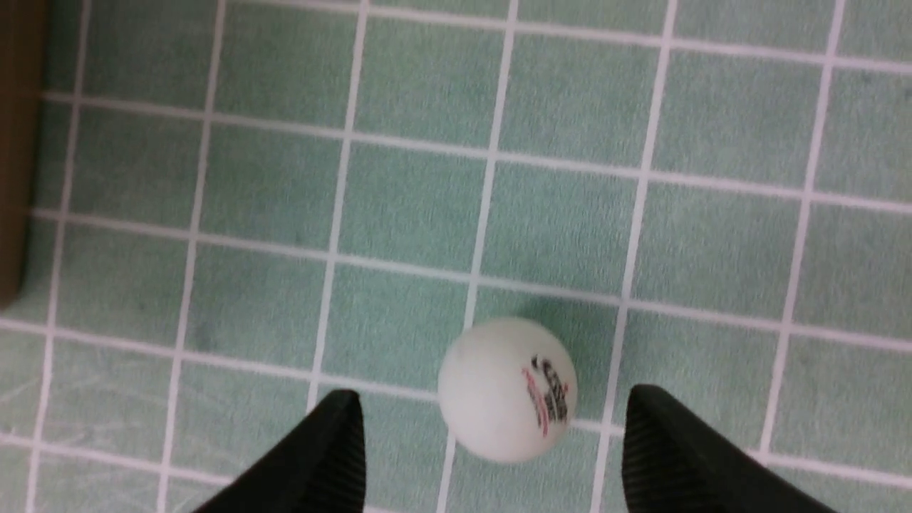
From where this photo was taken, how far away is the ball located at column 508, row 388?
17.3cm
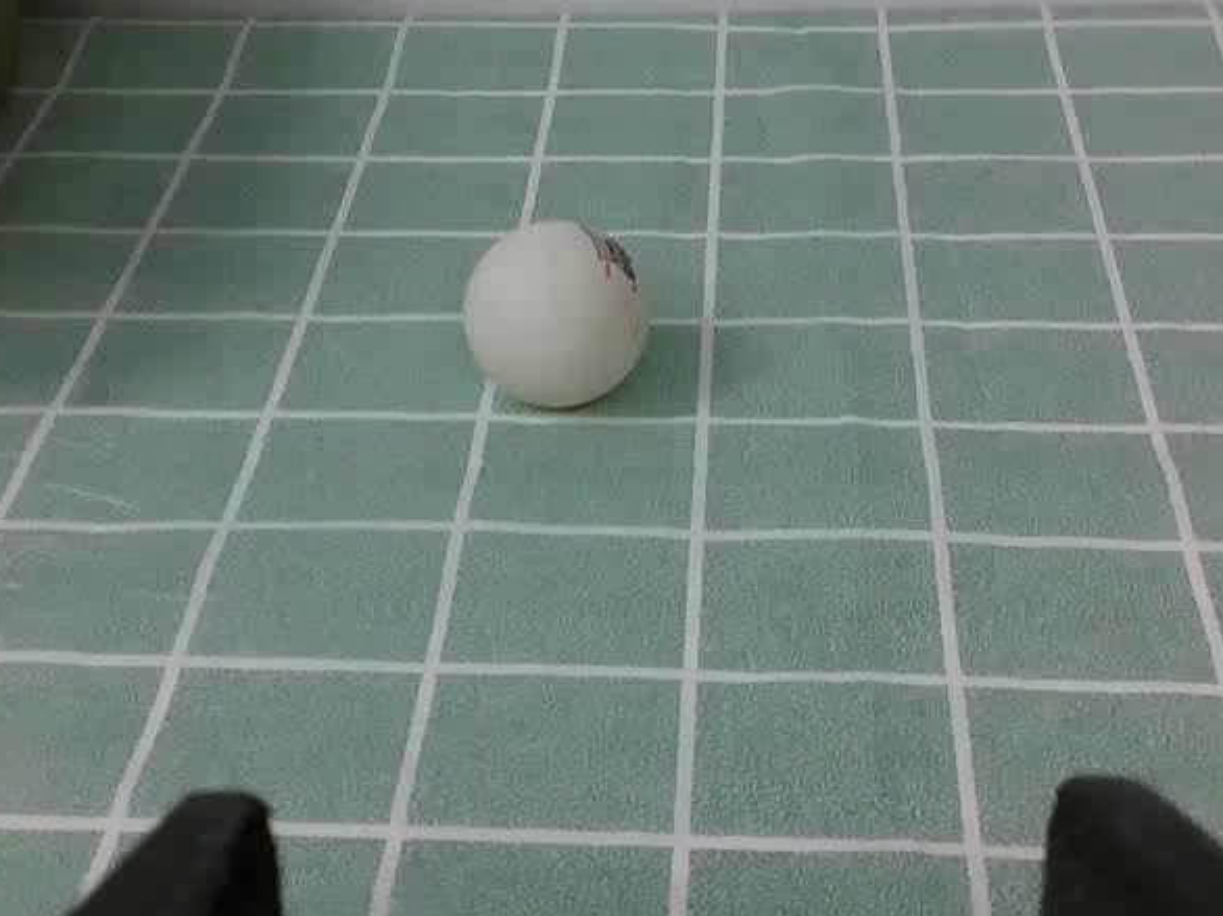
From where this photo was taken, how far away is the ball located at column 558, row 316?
40.1cm
